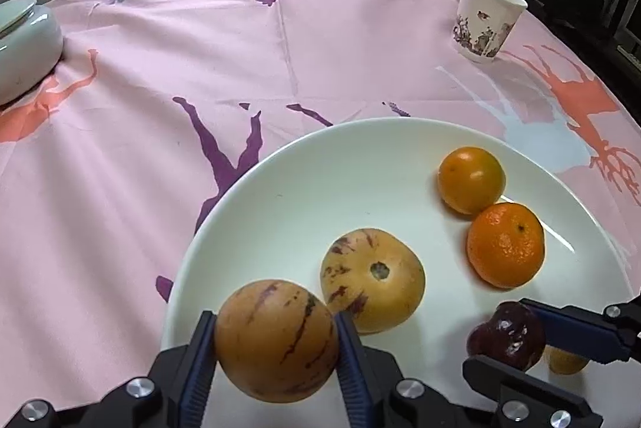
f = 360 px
- Sorting by position in the frame with the highest in the image listed first, which of the dark red plum or the pale green lidded jar comes first?
- The pale green lidded jar
- If columns are counted from the image's right edge, is the patterned paper cup's column number minus the pale green lidded jar's positive or negative?
- Negative
- Sorting the dark red plum and the patterned paper cup by pixel row counted from the top, largest first, which ends up first in the list: the dark red plum or the patterned paper cup?
- The dark red plum
- Sweeping your gaze from the left side of the picture, which of the dark red plum or the striped yellow melon would you notice earlier?
- The striped yellow melon
- If the pale green lidded jar is going to bump into the patterned paper cup by moving sideways, it has to move which way in the picture, right or left?
- Right
- With image x growing to the right, if the target is the striped yellow melon and the gripper is at the dark red plum, is the error (target x minus gripper x) negative or positive?
- Negative
